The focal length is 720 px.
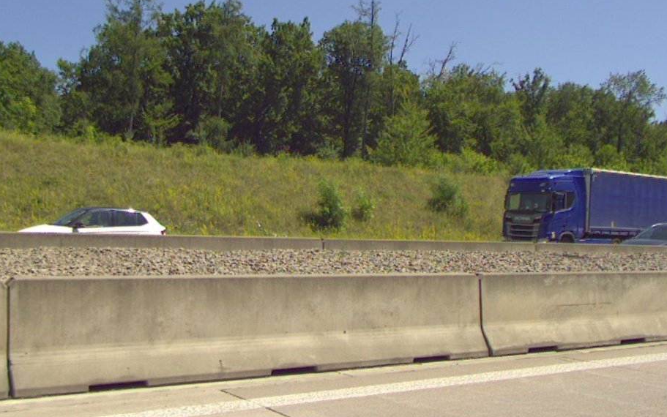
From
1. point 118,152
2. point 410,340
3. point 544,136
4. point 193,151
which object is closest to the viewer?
point 410,340

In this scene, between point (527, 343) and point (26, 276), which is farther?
point (527, 343)

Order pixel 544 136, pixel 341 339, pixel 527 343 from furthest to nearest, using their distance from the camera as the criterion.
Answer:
pixel 544 136
pixel 527 343
pixel 341 339

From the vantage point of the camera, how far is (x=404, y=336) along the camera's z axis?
29.0 feet

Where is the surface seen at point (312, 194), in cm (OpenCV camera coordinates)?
(-127, -70, 3964)

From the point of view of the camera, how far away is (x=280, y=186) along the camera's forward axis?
4092cm

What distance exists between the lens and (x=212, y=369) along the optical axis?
7111 millimetres

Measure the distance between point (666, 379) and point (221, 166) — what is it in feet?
111

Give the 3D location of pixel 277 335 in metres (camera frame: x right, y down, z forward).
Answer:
(-0.63, 1.33, 7.84)

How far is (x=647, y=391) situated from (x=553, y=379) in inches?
32.8

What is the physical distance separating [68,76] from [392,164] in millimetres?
31090

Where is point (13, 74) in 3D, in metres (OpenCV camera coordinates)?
(-26.75, -10.91, 57.54)

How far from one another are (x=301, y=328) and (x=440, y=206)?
40013 mm

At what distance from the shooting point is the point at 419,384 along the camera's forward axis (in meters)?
7.06

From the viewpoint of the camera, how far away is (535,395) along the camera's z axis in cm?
680

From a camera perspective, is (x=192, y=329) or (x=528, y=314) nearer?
(x=192, y=329)

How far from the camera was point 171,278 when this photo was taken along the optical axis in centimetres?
709

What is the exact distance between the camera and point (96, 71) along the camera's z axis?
62598 millimetres

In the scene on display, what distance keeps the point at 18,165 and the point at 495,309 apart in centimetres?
2813

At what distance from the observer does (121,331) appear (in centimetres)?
671

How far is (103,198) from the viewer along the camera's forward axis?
32859mm

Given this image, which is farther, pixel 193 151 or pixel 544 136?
pixel 544 136

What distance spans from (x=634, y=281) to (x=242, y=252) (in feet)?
20.0
